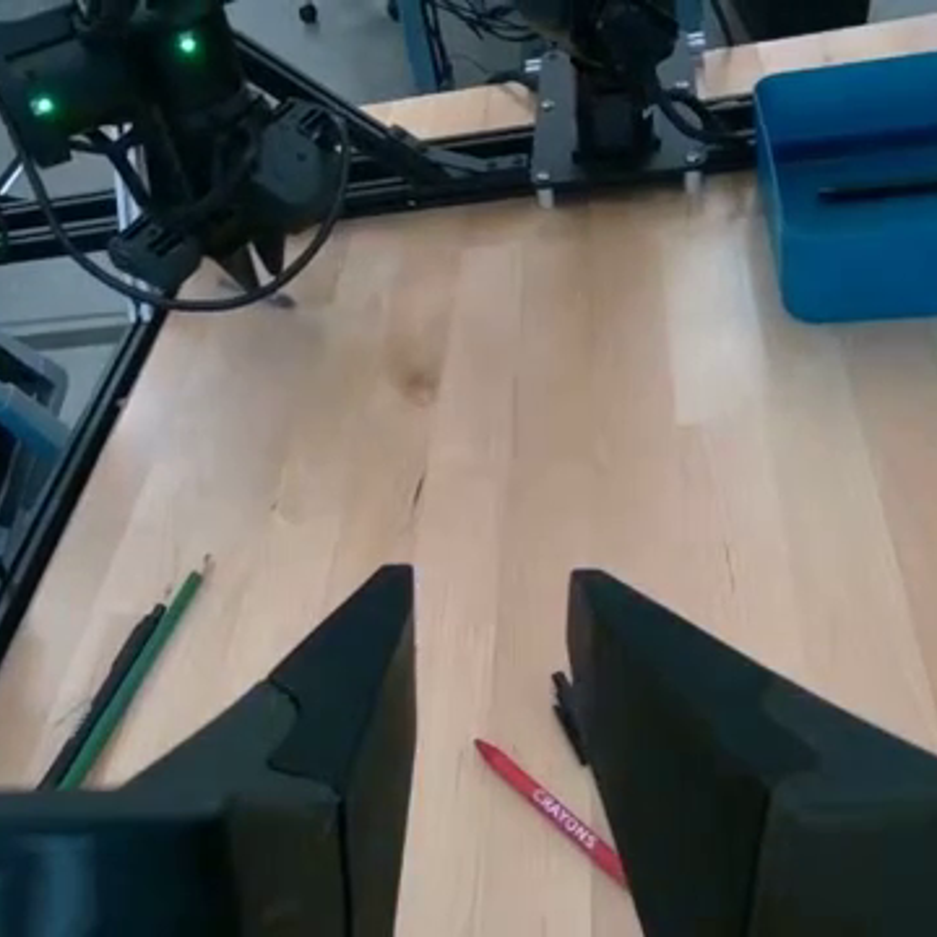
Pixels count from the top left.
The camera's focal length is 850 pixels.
* **the red stick located at (514, 776) offset from the jaw tips along pointing direction:** 0.20 meters
* **horizontal and vertical gripper correction for the red stick located at (514, 776):** 0.03 meters right and 0.20 meters down
